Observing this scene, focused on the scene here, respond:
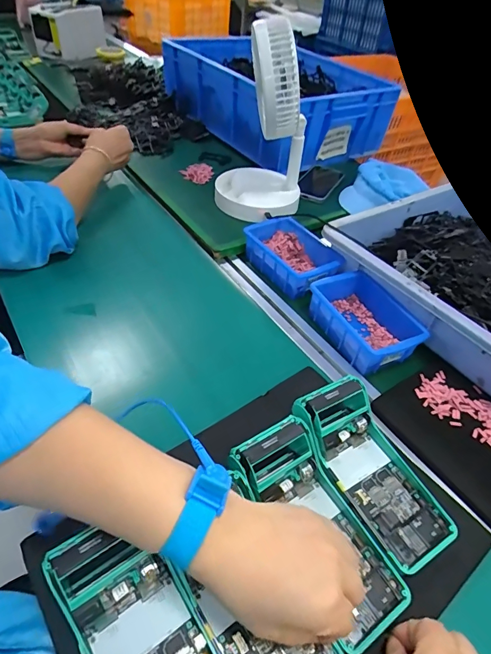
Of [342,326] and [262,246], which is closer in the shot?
[342,326]

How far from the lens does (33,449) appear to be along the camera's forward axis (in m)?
0.247

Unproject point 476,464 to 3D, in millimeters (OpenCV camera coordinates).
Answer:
(246, 146, 425)

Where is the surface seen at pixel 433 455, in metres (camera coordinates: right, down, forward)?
(0.204, 0.139, 0.432)

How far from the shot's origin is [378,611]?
0.313 m

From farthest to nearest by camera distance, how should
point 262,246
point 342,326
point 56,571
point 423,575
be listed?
1. point 262,246
2. point 342,326
3. point 423,575
4. point 56,571

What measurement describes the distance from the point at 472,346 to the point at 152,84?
0.998m

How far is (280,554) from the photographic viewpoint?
246mm

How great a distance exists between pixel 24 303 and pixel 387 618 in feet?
1.938

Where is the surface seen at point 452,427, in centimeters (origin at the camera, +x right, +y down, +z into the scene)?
(23.5, 11.4, 45.3)

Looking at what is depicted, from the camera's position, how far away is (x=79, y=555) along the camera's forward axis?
10.90 inches

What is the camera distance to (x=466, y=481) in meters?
0.412

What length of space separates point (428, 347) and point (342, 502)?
26.5 cm

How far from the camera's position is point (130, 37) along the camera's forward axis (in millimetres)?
2024

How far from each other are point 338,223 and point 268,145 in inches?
10.81

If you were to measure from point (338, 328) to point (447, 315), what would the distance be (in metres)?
0.129

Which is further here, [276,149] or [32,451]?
[276,149]

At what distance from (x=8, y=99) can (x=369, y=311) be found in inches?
37.00

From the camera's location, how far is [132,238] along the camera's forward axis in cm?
71.7

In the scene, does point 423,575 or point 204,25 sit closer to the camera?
point 423,575

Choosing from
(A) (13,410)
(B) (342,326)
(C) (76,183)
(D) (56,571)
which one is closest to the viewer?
(A) (13,410)

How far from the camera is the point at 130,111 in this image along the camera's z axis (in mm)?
936

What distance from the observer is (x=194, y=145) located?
879 mm
